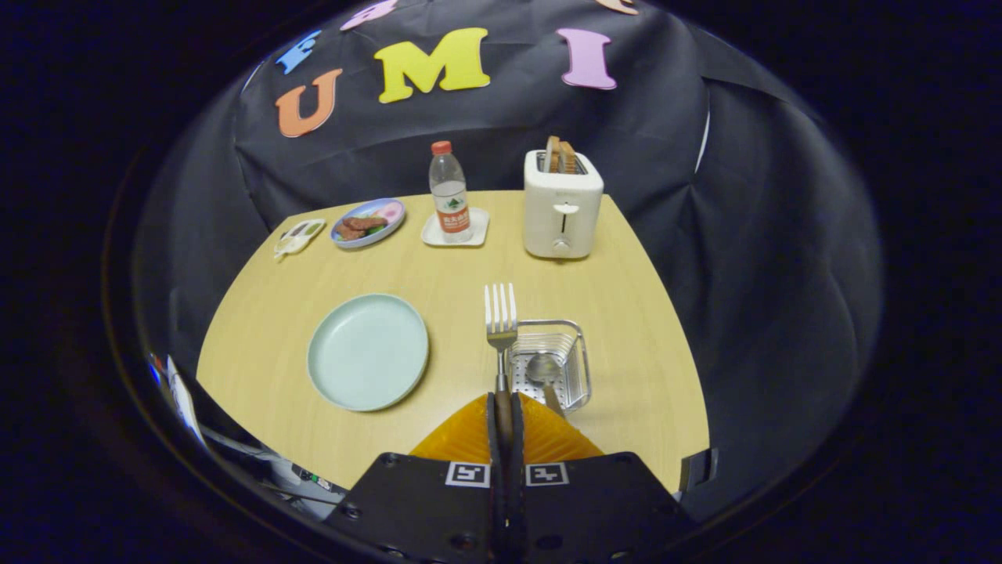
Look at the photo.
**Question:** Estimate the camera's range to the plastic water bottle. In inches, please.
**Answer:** ~14.8 inches.

